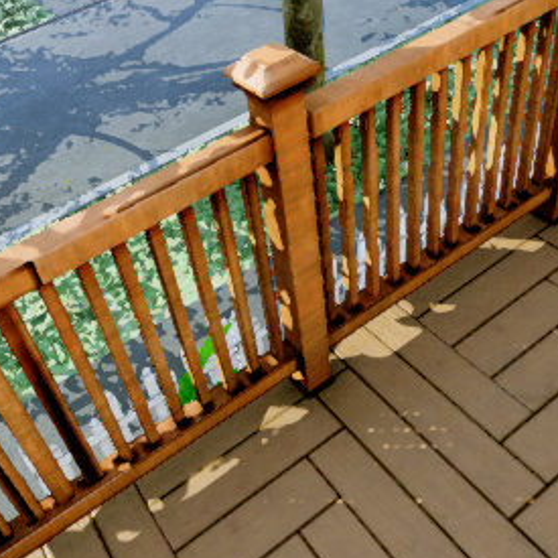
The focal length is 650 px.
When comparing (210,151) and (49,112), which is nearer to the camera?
(210,151)

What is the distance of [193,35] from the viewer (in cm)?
1263

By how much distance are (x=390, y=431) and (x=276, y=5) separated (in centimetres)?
1284

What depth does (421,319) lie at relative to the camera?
7.24 ft

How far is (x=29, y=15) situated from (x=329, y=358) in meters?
15.0

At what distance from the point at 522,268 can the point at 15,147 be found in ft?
32.9

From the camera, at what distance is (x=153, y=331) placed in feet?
4.96

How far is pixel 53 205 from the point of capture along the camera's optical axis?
30.6 ft

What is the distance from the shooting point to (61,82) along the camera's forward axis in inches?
469

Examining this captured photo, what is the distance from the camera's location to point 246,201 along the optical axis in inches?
58.1

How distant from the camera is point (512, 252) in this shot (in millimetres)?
2365

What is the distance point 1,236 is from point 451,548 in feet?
28.1

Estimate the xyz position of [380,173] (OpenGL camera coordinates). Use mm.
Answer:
(1326, 1472, -8852)

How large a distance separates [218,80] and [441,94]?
33.5 feet

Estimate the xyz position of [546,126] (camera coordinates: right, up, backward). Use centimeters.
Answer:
(83, 49, -211)

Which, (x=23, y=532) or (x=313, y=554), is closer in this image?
(x=23, y=532)

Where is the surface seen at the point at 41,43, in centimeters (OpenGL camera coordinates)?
(-528, 523, -1329)

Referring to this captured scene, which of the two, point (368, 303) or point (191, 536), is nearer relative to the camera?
point (191, 536)

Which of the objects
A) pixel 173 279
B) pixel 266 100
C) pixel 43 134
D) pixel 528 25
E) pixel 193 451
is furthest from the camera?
pixel 43 134

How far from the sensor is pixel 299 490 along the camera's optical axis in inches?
73.3

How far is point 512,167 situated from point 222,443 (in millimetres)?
1226

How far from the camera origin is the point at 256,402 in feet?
6.73

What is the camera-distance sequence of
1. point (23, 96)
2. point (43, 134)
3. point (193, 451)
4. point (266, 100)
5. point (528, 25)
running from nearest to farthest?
1. point (266, 100)
2. point (528, 25)
3. point (193, 451)
4. point (43, 134)
5. point (23, 96)
